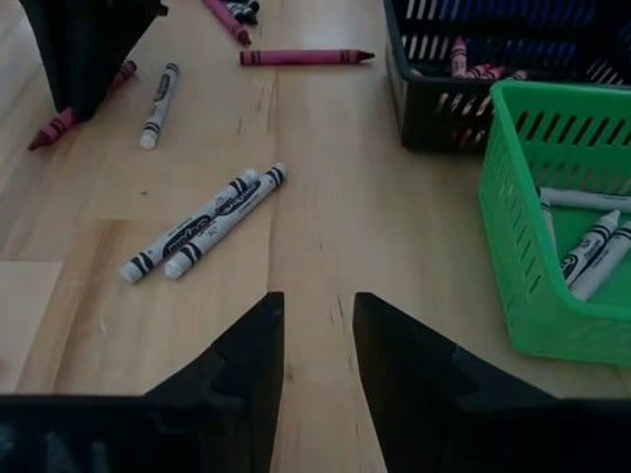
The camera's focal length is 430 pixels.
> What distance is the spot at pixel (373, 33) from the camera at?
32.7 cm
> Tell me the distance between the camera and the spot at pixel (272, 116).
25.7 cm
> Which of the spot at pixel (467, 176) or the spot at pixel (95, 275) is the shorter distance from the camera?
the spot at pixel (95, 275)
